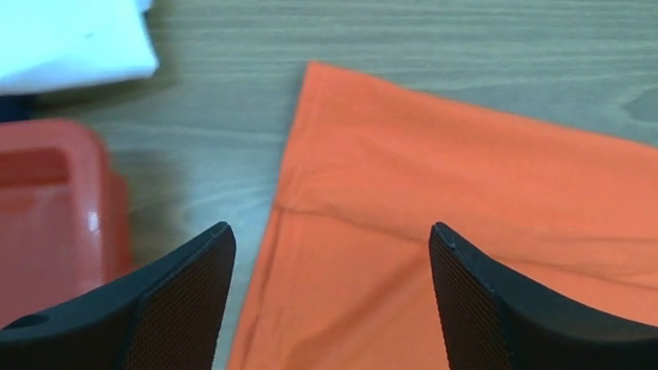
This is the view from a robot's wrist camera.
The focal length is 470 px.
**If someone accidentally deleted half the image and the part of the rigid red plastic bin at [43, 195] vanished, which half went, right or left?**
left

**Would shoving the orange cloth at [615, 222] leftward bring it closer to the middle of the picture?**
yes

**Suppose the rigid red plastic bin at [43, 195] moved straight down the image without any sideways drift. Would it end up in the left half of the frame?**
yes

**To tow the orange cloth at [615, 222] further from the centre of the photo, which side of it should the rope be tied to, right or left?**
right

